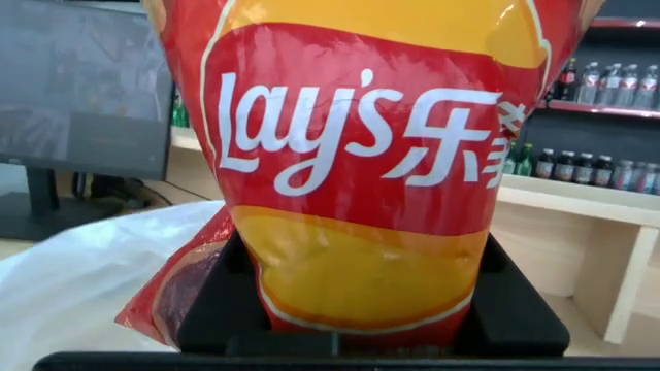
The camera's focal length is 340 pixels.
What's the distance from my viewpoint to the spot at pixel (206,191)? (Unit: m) 0.672 m.
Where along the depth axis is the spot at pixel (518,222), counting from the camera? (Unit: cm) 53.0 cm.
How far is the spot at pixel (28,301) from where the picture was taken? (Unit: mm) 233 mm.
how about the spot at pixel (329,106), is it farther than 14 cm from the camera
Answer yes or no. No.
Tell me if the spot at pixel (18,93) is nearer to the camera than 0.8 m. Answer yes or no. Yes.
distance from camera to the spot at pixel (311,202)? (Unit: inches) 2.5 in.
